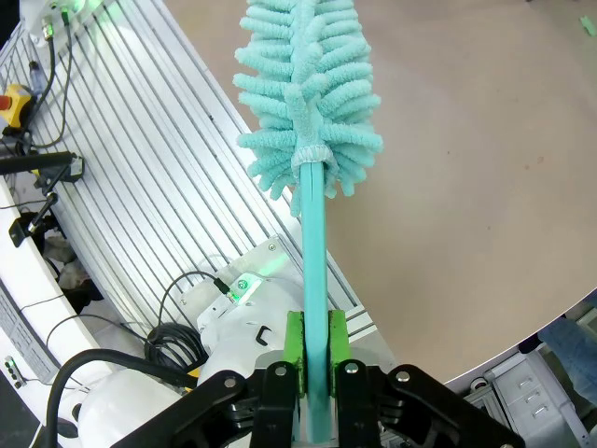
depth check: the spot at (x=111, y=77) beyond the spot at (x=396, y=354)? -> yes
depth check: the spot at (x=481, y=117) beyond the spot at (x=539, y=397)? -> no
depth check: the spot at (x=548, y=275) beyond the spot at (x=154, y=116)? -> no
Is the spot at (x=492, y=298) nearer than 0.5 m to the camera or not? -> yes
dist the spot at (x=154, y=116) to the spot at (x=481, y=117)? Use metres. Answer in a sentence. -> The straight-line distance between the spot at (x=154, y=116) and the spot at (x=481, y=117) is 0.491 m.
